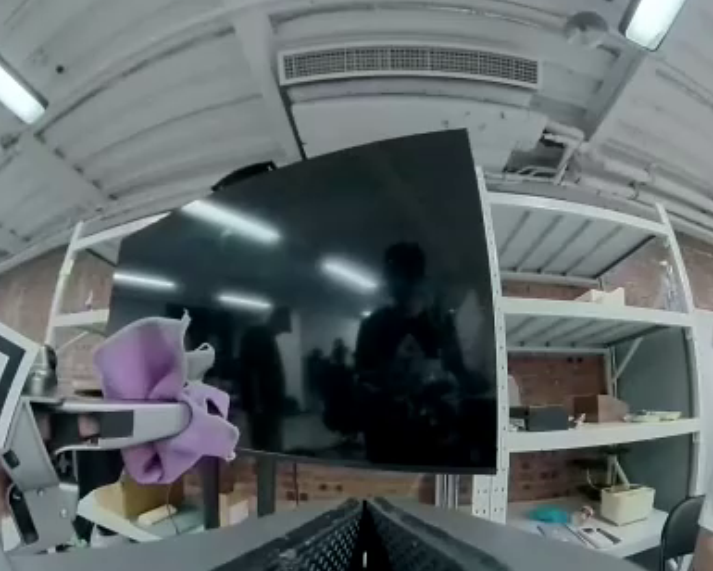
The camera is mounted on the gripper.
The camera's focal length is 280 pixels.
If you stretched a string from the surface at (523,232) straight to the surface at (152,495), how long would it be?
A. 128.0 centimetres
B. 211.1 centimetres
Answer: B. 211.1 centimetres
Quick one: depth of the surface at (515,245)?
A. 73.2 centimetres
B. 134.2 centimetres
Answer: B. 134.2 centimetres
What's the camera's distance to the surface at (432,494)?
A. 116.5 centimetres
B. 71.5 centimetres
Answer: A. 116.5 centimetres
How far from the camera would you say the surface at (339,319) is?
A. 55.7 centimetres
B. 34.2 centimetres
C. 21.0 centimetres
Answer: A. 55.7 centimetres
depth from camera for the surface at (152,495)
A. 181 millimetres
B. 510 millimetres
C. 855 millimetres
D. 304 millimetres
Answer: C. 855 millimetres
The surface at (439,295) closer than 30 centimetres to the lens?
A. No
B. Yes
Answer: A. No
